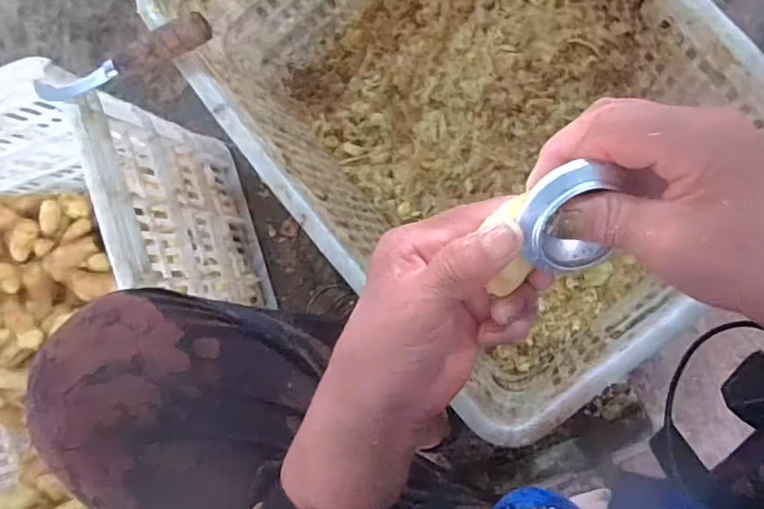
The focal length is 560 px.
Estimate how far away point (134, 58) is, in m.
0.481
